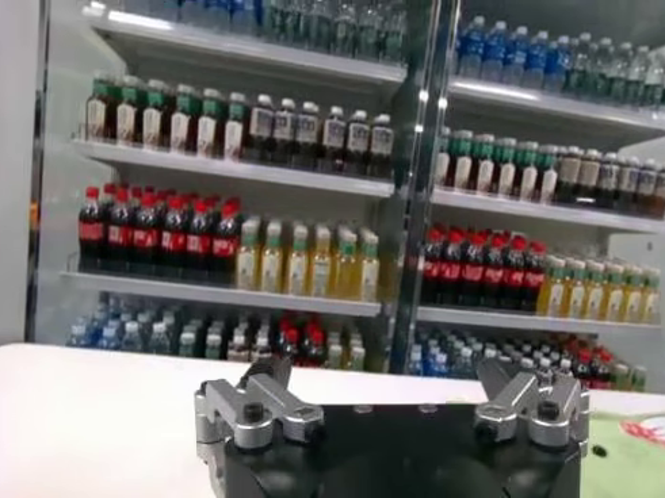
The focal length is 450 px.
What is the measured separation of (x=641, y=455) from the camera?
415mm

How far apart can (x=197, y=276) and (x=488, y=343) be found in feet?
3.313

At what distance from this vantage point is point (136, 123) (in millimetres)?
1268

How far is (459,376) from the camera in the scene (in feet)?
4.527

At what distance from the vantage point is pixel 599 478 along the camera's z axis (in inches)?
15.35

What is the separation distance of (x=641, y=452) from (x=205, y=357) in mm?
1163

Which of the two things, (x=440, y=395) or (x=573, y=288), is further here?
(x=573, y=288)

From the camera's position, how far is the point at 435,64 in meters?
1.201

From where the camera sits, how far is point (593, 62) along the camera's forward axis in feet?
4.576

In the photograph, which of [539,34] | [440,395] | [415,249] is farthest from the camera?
[539,34]

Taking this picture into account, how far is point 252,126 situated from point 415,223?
536mm

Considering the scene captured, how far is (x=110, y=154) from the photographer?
1242 millimetres

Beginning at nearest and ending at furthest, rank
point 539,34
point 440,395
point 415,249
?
1. point 440,395
2. point 415,249
3. point 539,34

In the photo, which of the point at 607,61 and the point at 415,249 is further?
the point at 607,61

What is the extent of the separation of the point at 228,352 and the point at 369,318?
0.445 meters

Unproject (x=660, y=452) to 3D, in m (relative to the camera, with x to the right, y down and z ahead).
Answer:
(0.325, 0.202, 0.417)

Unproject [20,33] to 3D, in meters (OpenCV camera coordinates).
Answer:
(-1.179, -0.818, 1.769)

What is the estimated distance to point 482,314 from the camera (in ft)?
4.386

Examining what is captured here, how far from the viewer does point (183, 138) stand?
1.271 meters

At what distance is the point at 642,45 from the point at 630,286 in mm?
881

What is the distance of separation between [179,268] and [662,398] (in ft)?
3.779

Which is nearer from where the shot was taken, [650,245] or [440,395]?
[440,395]

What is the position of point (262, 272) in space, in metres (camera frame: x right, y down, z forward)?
(-0.202, 0.069, 1.308)
